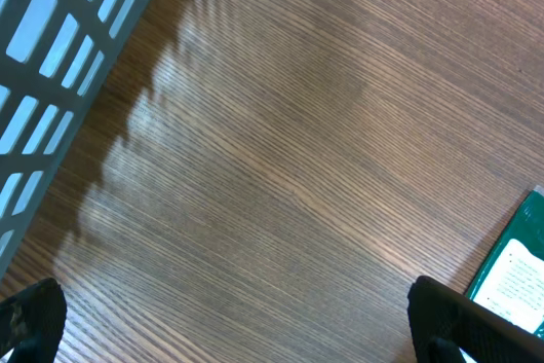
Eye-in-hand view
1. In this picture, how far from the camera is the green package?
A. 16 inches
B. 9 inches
B. 9 inches
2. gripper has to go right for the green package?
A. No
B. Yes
B. Yes
